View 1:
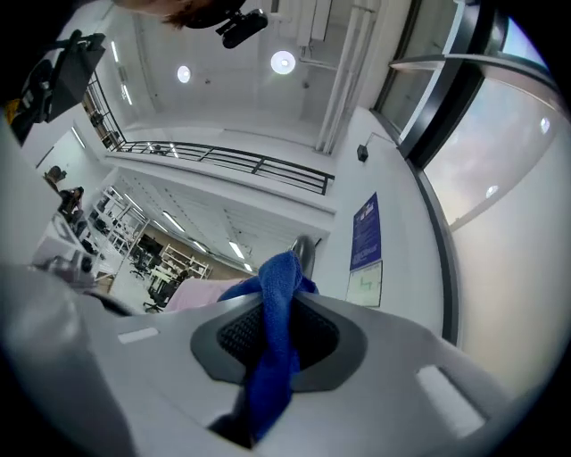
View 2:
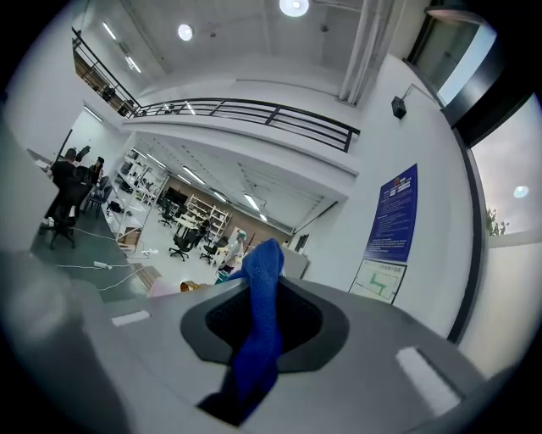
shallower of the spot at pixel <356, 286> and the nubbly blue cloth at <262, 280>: the nubbly blue cloth at <262, 280>
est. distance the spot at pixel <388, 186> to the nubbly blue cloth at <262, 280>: 0.87m
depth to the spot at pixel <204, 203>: 5.06m
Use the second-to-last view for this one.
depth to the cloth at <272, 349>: 0.07m
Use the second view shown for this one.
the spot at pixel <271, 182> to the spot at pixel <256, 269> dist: 2.57m
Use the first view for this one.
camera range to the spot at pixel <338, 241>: 1.22m
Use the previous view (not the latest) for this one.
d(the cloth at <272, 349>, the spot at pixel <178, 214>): 4.99m
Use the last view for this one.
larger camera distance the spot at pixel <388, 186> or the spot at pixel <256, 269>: the spot at pixel <388, 186>
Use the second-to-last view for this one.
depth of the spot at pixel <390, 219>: 0.57m
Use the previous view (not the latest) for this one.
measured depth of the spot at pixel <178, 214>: 3.66m
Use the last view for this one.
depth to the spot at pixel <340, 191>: 1.25m
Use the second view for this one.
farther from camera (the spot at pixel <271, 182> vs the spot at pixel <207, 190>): the spot at pixel <207, 190>
